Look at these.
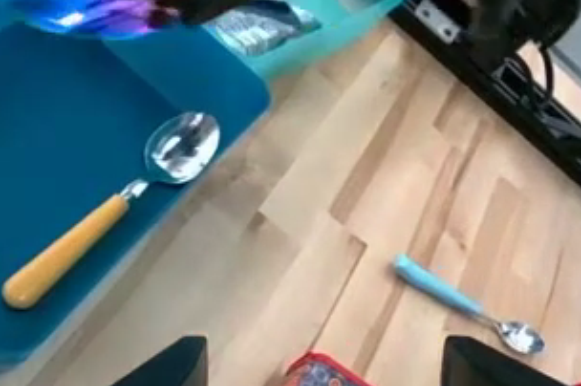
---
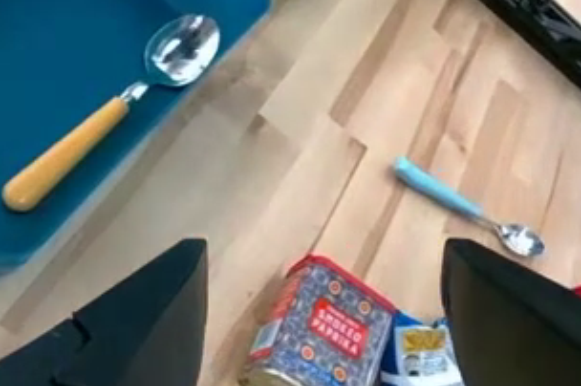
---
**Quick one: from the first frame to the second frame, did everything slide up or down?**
up

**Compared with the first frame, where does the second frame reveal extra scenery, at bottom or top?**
bottom

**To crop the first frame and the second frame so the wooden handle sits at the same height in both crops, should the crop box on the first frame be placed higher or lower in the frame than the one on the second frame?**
lower

